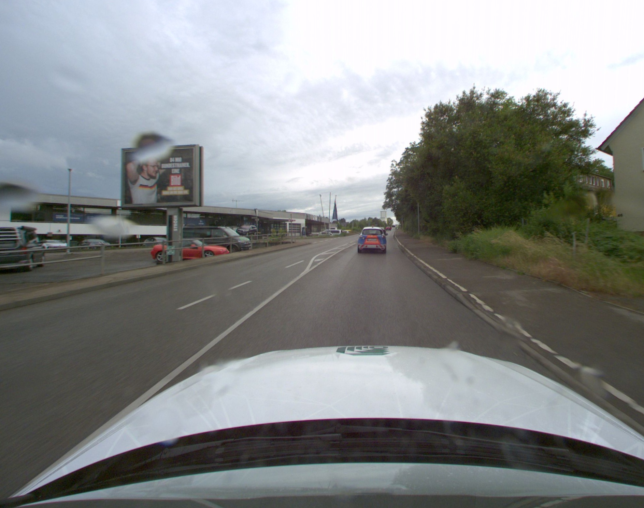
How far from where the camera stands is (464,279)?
318 inches

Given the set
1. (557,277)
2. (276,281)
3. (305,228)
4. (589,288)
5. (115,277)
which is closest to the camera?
(589,288)

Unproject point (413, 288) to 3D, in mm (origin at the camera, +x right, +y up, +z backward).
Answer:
(2315, -848, -7743)

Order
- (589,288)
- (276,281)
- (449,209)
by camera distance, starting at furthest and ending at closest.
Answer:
(449,209) → (276,281) → (589,288)

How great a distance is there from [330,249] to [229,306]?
14228mm

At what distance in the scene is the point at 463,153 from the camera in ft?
56.1

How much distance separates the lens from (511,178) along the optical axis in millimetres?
14863

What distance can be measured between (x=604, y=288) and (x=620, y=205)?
17.5m

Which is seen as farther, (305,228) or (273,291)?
(305,228)

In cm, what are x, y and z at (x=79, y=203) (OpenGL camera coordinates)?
(-2857, 611, -4095)

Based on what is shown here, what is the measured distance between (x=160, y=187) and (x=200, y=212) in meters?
37.0

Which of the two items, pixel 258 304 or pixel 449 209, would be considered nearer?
pixel 258 304

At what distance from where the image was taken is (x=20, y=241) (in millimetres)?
14856

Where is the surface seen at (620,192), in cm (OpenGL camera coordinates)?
(1863, 373, -1746)

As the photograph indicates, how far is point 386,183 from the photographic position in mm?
48636

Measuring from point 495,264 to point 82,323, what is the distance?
10810mm

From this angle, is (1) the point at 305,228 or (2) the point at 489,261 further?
(1) the point at 305,228

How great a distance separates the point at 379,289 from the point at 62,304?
6.62 m

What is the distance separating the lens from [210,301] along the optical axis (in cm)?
695

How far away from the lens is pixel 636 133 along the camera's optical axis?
54.2 feet

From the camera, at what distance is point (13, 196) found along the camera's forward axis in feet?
123

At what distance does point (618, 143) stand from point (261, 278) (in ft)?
75.2

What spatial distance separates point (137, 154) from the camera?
15.7 m
